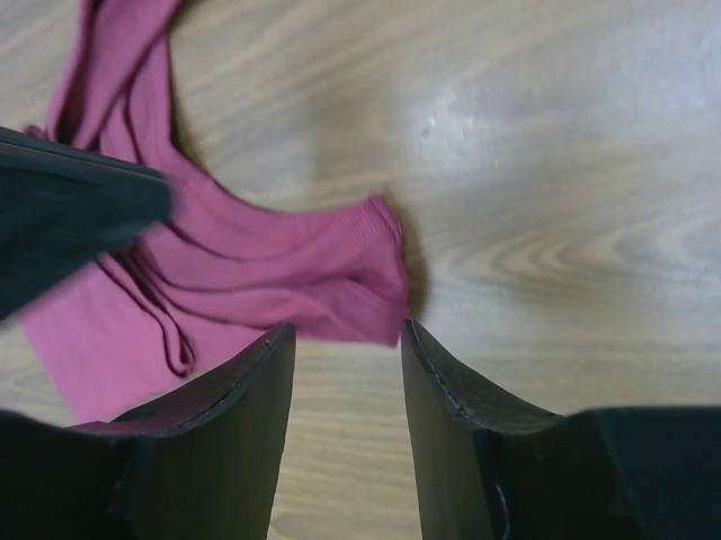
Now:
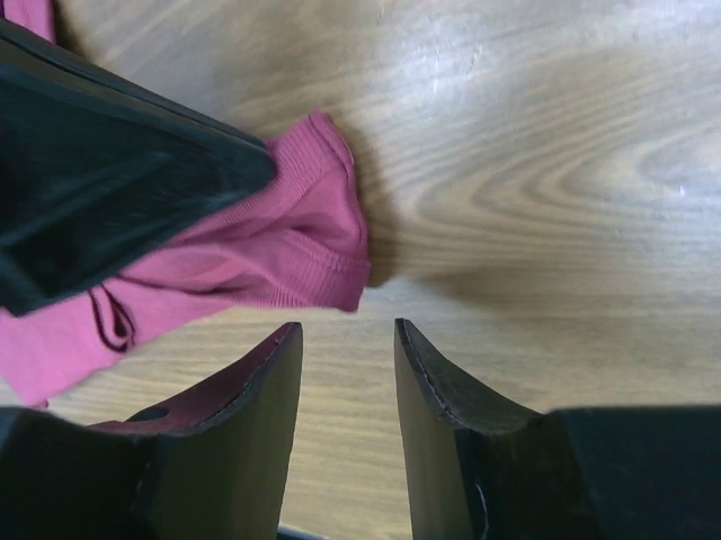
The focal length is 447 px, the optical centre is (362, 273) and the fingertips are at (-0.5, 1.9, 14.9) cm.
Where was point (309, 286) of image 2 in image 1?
[364, 325]
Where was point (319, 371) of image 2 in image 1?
[357, 400]
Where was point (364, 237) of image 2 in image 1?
[406, 288]
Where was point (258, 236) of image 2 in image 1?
[321, 284]
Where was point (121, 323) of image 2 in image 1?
[184, 352]
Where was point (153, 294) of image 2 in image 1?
[219, 327]
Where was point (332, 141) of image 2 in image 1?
[386, 215]
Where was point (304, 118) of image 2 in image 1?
[365, 197]
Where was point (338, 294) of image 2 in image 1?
[385, 332]
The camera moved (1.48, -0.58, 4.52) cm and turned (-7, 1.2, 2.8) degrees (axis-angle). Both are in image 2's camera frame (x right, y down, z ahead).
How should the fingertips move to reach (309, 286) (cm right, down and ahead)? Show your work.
In image 1: (364, 325)
Lens distortion: small
With the camera's turn undone = (364, 325) rotated by (7, -1.2, -2.8) degrees = (356, 270)
Parallax in x = 356 − 309 = 47 px
Pixels from centre = 356 − 362 = -6 px
Depth = (focal length × move right − pixels from centre × move ahead) / parallax = (447 × 1.48 − (-6) × 4.52) / 47 = (661.56 − (-27.12)) / 47 = 688.68 / 47 = 14.7 cm
Right of the camera = (x − centre x) × depth / focal length = (309 − 362) × 14.7 / 447 = -1.7 cm
Down from the camera = (y − centre y) × depth / focal length = (286 − 273) × 14.7 / 447 = 0.4 cm
From the fingertips = (right, down, depth) − fingertips = (-1.7, 0.4, 14.7) − (-0.5, 1.9, 14.9) = (-1.2, -1.5, -0.2) cm
Between the fingers? maybe
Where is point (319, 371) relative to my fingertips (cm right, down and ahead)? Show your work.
In image 1: (357, 400)
Lens distortion: small
With the camera's turn undone = (357, 400) rotated by (7, -1.2, -2.8) degrees = (353, 343)
Parallax in x = 353 − 319 = 34 px
Pixels from centre = 353 − 362 = -9 px
Depth = (focal length × move right − pixels from centre × move ahead) / parallax = (447 × 1.48 − (-9) × 4.52) / 34 = (661.56 − (-40.68)) / 34 = 702.24 / 34 = 20.7 cm
Right of the camera = (x − centre x) × depth / focal length = (319 − 362) × 20.7 / 447 = -2.0 cm
Down from the camera = (y − centre y) × depth / focal length = (371 − 273) × 20.7 / 447 = 4.5 cm
From the fingertips = (right, down, depth) − fingertips = (-2.0, 4.5, 20.7) − (-0.5, 1.9, 14.9) = (-1.5, 2.6, 5.8) cm
Between the fingers? no
